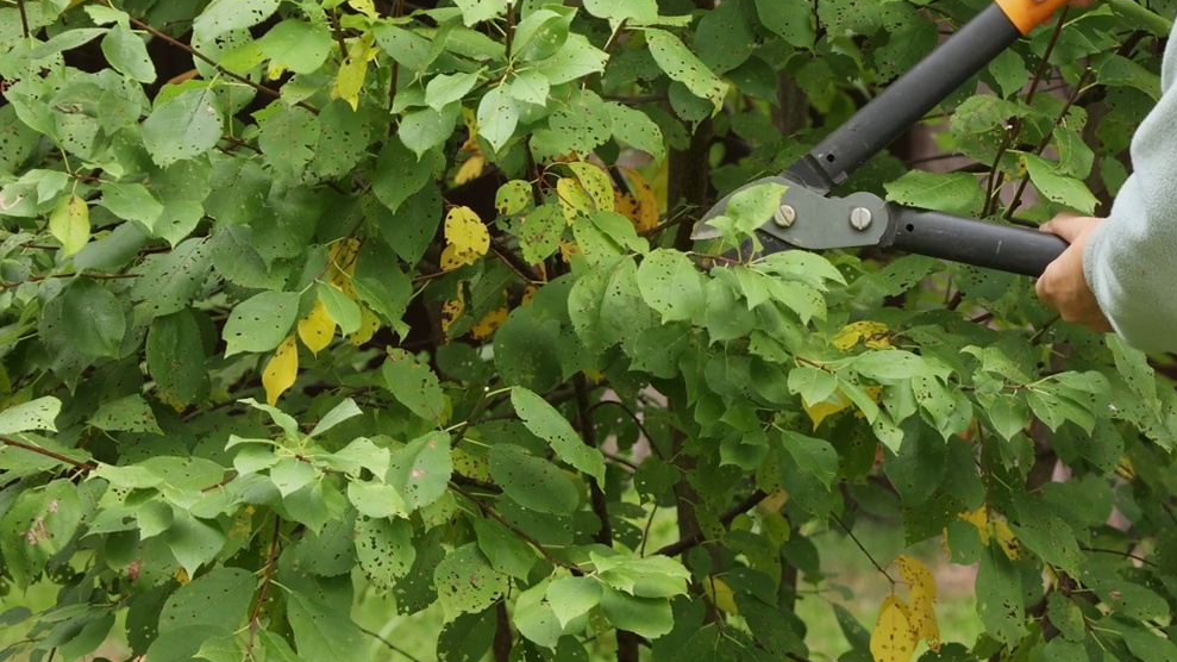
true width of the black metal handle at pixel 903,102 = 0.04 metres
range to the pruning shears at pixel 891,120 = 1.93 metres
